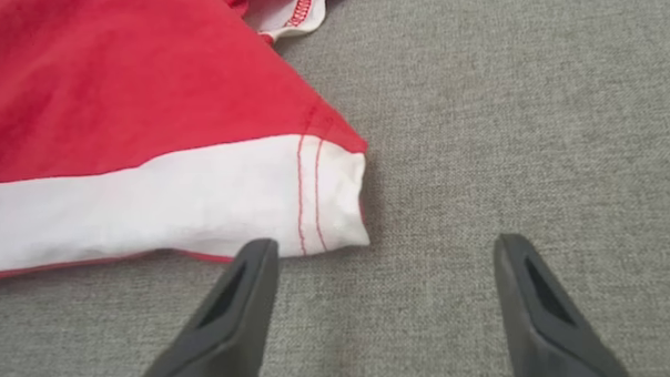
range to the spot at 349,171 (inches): 5.3
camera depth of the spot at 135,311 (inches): 6.4
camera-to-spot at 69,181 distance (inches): 7.0
